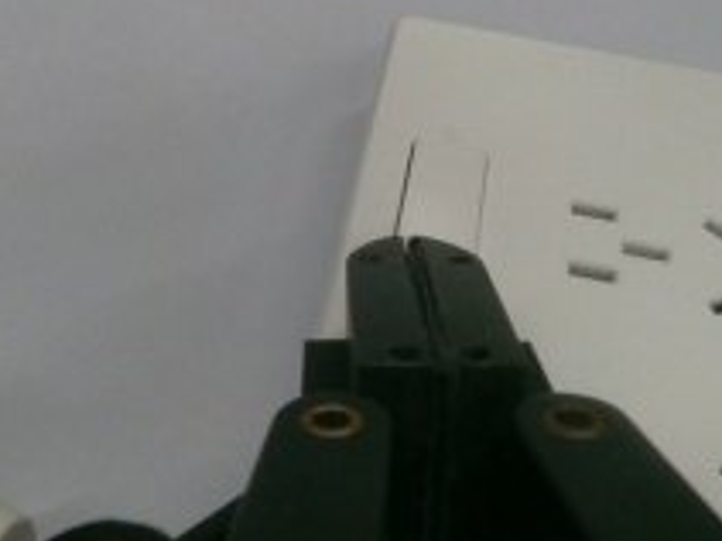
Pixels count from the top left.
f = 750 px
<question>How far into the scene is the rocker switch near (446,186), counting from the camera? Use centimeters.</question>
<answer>From the lens, the rocker switch near (446,186) is about 13 centimeters away.</answer>
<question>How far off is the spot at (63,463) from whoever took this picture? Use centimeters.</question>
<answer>The spot at (63,463) is at a depth of 13 centimeters.</answer>
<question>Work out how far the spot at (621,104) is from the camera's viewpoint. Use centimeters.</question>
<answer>The distance from the camera to the spot at (621,104) is 15 centimeters.</answer>
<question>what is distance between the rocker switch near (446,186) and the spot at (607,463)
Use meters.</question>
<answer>A straight line from the rocker switch near (446,186) to the spot at (607,463) would be 0.07 meters long.</answer>
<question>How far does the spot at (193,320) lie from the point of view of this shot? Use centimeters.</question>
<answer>From the lens, the spot at (193,320) is about 14 centimeters away.</answer>
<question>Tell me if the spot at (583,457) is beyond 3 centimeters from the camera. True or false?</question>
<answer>True.</answer>
